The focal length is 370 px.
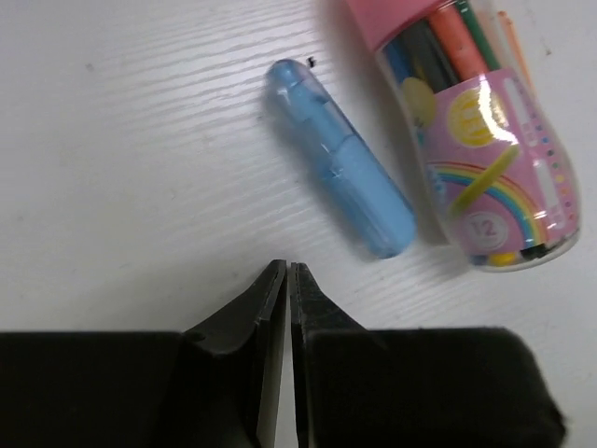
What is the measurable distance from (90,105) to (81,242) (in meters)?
0.051

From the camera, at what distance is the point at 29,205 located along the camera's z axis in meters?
0.132

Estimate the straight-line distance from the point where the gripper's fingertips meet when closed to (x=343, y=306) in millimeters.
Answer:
32

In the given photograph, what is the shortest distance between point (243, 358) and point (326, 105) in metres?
0.105

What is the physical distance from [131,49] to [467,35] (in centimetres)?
11.6

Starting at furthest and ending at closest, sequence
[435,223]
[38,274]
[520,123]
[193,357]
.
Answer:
[435,223]
[38,274]
[520,123]
[193,357]

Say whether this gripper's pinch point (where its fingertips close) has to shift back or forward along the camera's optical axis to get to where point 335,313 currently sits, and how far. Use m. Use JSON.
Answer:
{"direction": "back", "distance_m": 0.059}

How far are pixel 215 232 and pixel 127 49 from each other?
0.246 ft

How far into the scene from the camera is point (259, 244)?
0.149m

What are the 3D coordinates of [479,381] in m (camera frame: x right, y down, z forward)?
(0.016, 0.013, 0.032)

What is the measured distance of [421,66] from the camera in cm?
11.7

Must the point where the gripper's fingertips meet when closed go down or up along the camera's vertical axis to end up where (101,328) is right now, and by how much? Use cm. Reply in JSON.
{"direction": "down", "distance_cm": 2.2}

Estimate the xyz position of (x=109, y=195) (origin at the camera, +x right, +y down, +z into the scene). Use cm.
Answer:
(-7.2, -1.3, 13.7)

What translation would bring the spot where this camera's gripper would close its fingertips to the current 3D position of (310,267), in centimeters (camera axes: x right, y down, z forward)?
(1.0, 0.0, 0.5)

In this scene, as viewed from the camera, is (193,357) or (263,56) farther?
(263,56)

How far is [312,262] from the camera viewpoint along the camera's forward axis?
6.07 inches

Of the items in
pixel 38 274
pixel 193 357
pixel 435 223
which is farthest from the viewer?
pixel 435 223

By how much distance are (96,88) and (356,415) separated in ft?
0.478

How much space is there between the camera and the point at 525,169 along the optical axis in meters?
0.114

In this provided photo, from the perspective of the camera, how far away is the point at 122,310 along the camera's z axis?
0.466ft

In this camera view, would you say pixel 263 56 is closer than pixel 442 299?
Yes

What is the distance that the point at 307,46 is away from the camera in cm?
14.4

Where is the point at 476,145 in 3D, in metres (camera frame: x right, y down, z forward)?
(0.056, -0.027, 0.116)

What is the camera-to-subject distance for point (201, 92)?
0.139 m

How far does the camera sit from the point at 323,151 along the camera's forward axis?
0.142m

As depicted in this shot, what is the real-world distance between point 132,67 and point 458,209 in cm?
12.8

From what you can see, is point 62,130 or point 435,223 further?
point 435,223
